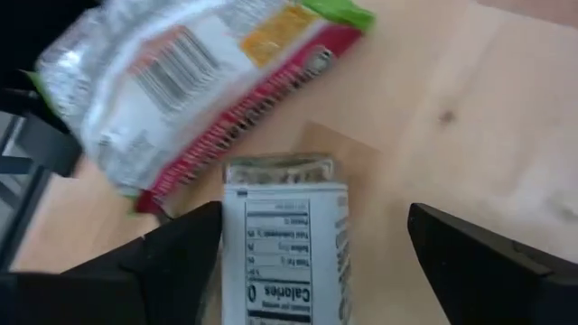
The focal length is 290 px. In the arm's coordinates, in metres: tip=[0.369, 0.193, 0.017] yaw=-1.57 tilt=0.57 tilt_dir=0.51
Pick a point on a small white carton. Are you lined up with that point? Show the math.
Small white carton: pixel (284, 239)
Spot straight below the gripper: (317, 213)
Error right in the image ≈ -0.007 m
Error up in the image ≈ -0.007 m
Image right, in the arm's axes = (cos(yaw), sin(yaw)) = (cos(-1.57), sin(-1.57)) = (0.001, -1.000)
Image up, in the arm's axes = (-sin(yaw), cos(yaw)) = (1.000, 0.001)
Move = error right · image right + error up · image up = -0.007 · (0.001, -1.000) + (-0.007) · (1.000, 0.001) = (-0.007, 0.007) m
Target = tip + move = (0.369, 0.193) + (-0.007, 0.007) = (0.362, 0.200) m
Distance to move = √((-0.007)² + 0.007²) = 0.010 m
Lined up (within 0.02 m)? 0.010 < 0.02, so yes
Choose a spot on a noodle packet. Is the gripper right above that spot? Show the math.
Noodle packet: pixel (195, 86)
Spot straight below the gripper: (317, 213)
Error right in the image ≈ -0.045 m
Error up in the image ≈ 0.050 m
Image right, in the arm's axes = (cos(yaw), sin(yaw)) = (cos(-1.57), sin(-1.57)) = (0.001, -1.000)
Image up, in the arm's axes = (-sin(yaw), cos(yaw)) = (1.000, 0.001)
Move = error right · image right + error up · image up = -0.045 · (0.001, -1.000) + 0.050 · (1.000, 0.001) = (0.050, 0.045) m
Target = tip + move = (0.369, 0.193) + (0.050, 0.045) = (0.419, 0.238) m
Distance to move = √(0.050² + 0.045²) = 0.067 m
Lined up (within 0.02 m)? 0.067 ≥ 0.02, so no
